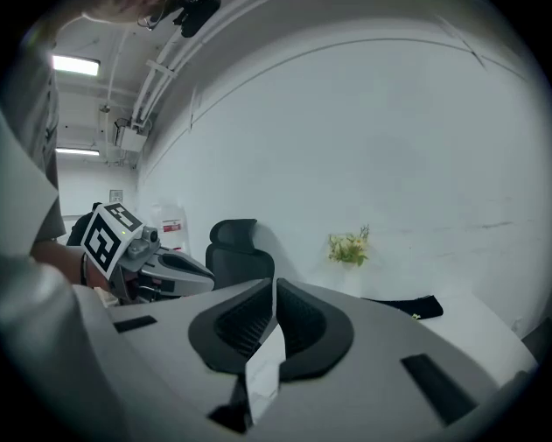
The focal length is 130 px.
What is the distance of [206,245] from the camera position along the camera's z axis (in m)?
0.95

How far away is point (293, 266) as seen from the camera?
2.020ft

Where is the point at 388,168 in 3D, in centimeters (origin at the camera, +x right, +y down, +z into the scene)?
(42.7, -19.6, 38.7)

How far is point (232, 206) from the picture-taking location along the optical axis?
0.77 meters

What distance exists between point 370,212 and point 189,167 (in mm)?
1347

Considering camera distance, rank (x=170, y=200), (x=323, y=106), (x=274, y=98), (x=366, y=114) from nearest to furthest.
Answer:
(x=366, y=114) → (x=323, y=106) → (x=274, y=98) → (x=170, y=200)

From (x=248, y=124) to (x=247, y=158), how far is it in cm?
21.9

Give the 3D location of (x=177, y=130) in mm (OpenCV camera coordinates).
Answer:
(-1191, -1073, 1172)

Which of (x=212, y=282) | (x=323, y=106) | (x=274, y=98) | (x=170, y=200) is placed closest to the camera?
(x=212, y=282)

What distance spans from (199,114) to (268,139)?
36.90 inches

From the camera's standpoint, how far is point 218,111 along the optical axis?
785 mm

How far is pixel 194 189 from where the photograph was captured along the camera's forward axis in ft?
3.21

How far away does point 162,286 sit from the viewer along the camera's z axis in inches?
5.09

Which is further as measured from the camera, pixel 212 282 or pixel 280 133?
pixel 280 133

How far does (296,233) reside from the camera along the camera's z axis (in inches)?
23.48

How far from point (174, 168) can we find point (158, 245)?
4.917ft

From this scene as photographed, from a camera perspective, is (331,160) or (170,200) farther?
(170,200)

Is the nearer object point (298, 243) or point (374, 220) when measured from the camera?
point (374, 220)

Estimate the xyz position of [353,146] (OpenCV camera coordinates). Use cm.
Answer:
(31.3, -29.7, 44.0)

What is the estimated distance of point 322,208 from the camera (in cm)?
53.0

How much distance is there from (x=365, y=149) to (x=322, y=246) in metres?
0.44

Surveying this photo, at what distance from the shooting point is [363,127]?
407mm

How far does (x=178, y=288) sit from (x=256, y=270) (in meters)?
0.44
